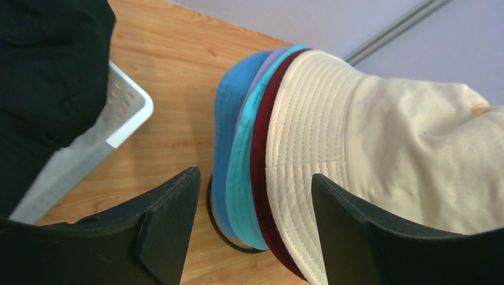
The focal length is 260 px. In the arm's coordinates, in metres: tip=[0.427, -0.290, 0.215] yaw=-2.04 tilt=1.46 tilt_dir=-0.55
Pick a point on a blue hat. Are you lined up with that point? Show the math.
Blue hat: at (238, 77)
Spot straight below the gripper: (153, 235)
Gap right in the picture ≈ -0.001 m
Gap up in the picture ≈ 0.106 m
Picture right, in the arm's axes = (cos(yaw), sin(yaw)) = (cos(-2.04), sin(-2.04)) = (-0.452, -0.892)
Picture up, in the arm's axes = (-sin(yaw), cos(yaw)) = (0.892, -0.452)
Move = gap right × picture right + gap up × picture up = -0.001 × (-0.452, -0.892) + 0.106 × (0.892, -0.452) = (0.095, -0.047) m
New position = tip + move = (0.427, -0.290) + (0.095, -0.047) = (0.522, -0.337) m
Distance to move = √(0.095² + (-0.047)²) = 0.106 m
Lined up (within 0.02 m)? 0.106 ≥ 0.02, so no
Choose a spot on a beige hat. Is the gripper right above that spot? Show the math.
Beige hat: at (401, 136)
Spot straight below the gripper: (153, 235)
Gap right in the picture ≈ 0.079 m
Gap up in the picture ≈ 0.032 m
Picture right, in the arm's axes = (cos(yaw), sin(yaw)) = (cos(-2.04), sin(-2.04)) = (-0.452, -0.892)
Picture up, in the arm's axes = (-sin(yaw), cos(yaw)) = (0.892, -0.452)
Move = gap right × picture right + gap up × picture up = 0.079 × (-0.452, -0.892) + 0.032 × (0.892, -0.452) = (-0.007, -0.085) m
New position = tip + move = (0.427, -0.290) + (-0.007, -0.085) = (0.420, -0.375) m
Distance to move = √((-0.007)² + (-0.085)²) = 0.085 m
Lined up (within 0.02 m)? 0.085 ≥ 0.02, so no
